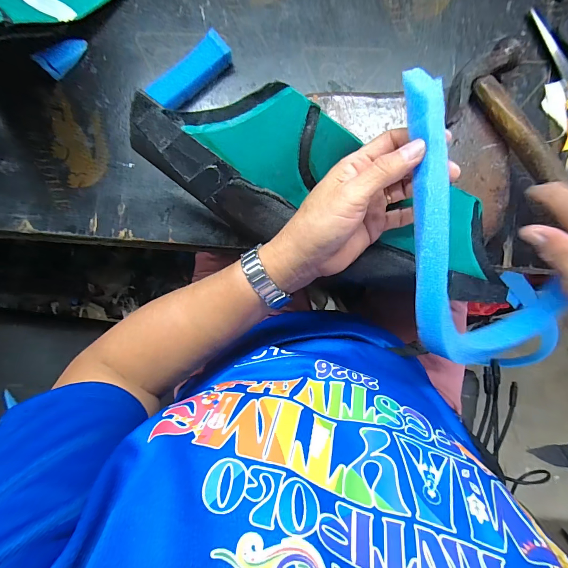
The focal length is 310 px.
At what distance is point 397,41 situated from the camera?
12.57 inches

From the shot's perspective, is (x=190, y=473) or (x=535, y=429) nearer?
(x=190, y=473)

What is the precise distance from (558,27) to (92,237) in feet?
1.672

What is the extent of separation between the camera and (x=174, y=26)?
1.030 feet

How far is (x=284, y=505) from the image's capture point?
0.155 m

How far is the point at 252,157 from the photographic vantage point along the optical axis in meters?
0.234

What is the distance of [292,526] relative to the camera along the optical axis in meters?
0.148

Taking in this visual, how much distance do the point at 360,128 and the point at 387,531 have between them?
1.016 feet

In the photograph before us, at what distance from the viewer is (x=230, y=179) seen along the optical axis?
0.766 feet

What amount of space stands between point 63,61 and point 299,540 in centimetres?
42.9

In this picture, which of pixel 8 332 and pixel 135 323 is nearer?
pixel 135 323

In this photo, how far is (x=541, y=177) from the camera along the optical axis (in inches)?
11.24

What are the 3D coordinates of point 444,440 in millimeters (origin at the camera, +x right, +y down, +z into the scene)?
(106, 103, 208)

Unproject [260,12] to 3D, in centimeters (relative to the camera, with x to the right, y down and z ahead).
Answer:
(-2.4, -27.3, 31.6)

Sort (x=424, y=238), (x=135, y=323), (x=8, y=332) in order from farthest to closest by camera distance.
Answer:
(x=8, y=332), (x=135, y=323), (x=424, y=238)

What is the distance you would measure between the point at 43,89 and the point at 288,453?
0.395 m

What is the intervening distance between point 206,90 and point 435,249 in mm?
270

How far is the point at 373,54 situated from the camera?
0.320 meters

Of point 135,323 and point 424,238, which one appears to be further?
point 135,323

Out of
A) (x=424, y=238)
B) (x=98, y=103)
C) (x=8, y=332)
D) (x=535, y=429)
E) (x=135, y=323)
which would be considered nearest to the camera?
(x=424, y=238)

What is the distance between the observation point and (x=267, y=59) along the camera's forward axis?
0.317 meters

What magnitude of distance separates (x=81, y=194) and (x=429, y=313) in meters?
0.340

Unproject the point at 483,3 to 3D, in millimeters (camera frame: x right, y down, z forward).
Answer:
(203, -285, 319)
